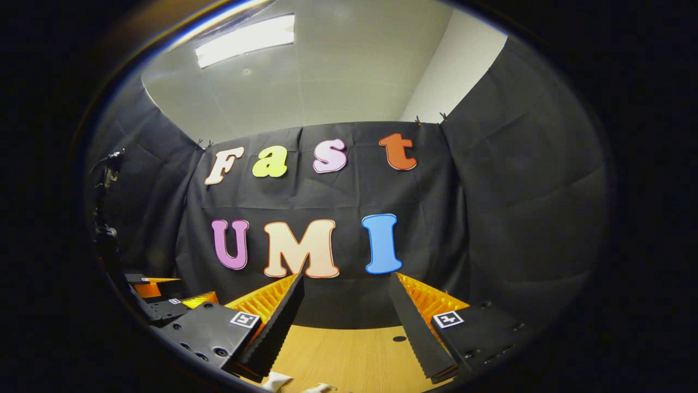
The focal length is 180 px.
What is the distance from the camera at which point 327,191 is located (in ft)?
3.05

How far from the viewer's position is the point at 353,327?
0.64m

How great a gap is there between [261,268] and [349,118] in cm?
299.0

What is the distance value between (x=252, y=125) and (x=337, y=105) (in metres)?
1.72

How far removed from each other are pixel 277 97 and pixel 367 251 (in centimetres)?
290.3

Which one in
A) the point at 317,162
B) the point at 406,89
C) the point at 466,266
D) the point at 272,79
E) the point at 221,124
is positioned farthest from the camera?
the point at 221,124

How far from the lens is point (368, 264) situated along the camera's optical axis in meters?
0.76

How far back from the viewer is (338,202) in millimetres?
895

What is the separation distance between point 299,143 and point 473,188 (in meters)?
1.11

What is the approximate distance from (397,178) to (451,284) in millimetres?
692

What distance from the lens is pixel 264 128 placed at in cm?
292.3

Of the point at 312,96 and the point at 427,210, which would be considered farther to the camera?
the point at 312,96

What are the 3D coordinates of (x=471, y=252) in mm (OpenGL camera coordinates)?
(600, -286, -669)

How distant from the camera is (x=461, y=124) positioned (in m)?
0.79

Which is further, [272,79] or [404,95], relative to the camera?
[404,95]

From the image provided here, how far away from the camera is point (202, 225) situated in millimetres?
835

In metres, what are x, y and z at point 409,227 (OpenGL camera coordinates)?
(0.289, -0.140, -0.793)

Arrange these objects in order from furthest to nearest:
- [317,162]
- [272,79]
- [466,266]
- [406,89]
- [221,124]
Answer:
1. [221,124]
2. [406,89]
3. [272,79]
4. [317,162]
5. [466,266]

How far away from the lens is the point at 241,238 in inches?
31.86

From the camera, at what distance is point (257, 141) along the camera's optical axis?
1.15 meters

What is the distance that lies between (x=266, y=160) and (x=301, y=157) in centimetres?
24.4

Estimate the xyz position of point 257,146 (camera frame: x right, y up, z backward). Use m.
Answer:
(-0.686, 0.472, -1.128)

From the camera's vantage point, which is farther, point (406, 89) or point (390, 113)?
point (390, 113)
